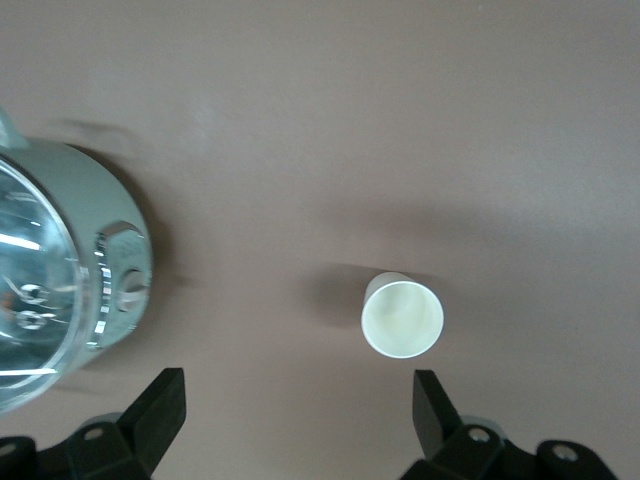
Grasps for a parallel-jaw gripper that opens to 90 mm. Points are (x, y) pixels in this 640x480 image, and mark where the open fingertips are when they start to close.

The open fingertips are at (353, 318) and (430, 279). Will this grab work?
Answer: Yes

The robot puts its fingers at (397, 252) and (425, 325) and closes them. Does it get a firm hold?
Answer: No

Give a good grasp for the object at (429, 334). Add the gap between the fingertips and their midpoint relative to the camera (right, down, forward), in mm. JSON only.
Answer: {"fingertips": [[356, 321], [430, 284]], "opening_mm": 90, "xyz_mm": [77, 64, 422]}

